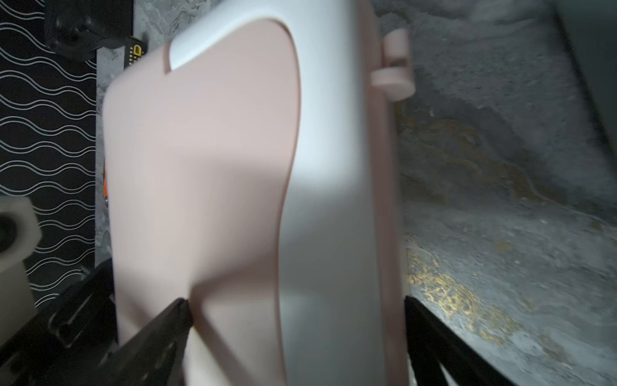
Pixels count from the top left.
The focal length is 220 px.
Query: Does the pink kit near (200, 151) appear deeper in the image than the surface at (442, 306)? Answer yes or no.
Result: no
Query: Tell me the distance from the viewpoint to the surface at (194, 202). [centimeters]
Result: 8.6 cm
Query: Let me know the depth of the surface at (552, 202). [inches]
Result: 5.5 in
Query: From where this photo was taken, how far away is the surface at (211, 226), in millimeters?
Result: 84 mm
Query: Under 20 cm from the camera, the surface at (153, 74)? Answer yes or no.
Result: yes
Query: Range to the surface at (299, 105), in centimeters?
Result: 6.2 cm
